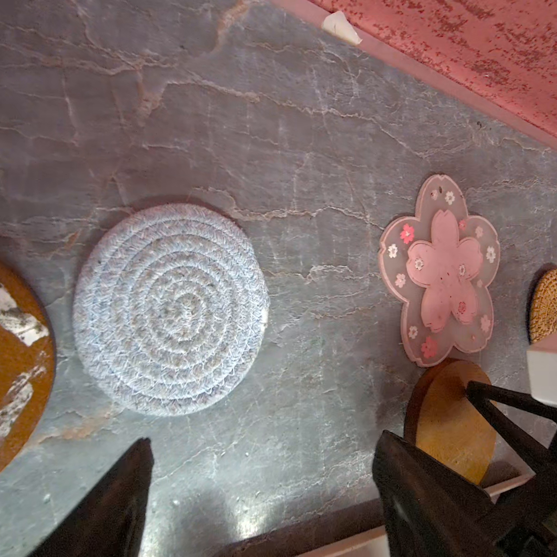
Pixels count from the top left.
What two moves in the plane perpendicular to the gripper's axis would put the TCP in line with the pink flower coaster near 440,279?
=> 0.154 meters right, 0.037 meters down
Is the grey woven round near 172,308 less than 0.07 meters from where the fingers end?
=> no
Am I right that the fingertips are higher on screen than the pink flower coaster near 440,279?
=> no
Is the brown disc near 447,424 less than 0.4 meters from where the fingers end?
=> yes
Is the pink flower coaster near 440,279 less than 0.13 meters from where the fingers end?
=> no
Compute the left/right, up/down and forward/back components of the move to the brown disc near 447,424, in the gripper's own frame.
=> 0.152 meters right, 0.131 meters down, 0.116 meters forward
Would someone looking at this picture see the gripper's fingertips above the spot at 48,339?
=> no
